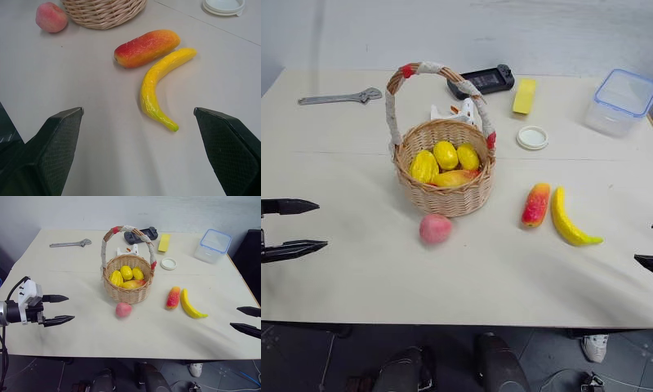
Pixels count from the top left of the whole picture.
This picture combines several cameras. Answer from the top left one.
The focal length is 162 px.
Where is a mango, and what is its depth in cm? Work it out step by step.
Location: (147, 47)
Endpoints: (117, 62), (176, 34)
Size in pixels = sqrt((176 - 117)^2 + (62 - 34)^2) = 65 px
Real size ≈ 10.9 cm
Depth = focal length * real size / size in pixels = 162 * 10.9 / 65 = 27.2 cm
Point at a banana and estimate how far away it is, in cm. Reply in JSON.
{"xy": [149, 87], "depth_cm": 22.2}
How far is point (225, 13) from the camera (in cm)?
33.5
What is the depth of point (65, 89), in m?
0.271
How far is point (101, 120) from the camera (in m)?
0.234
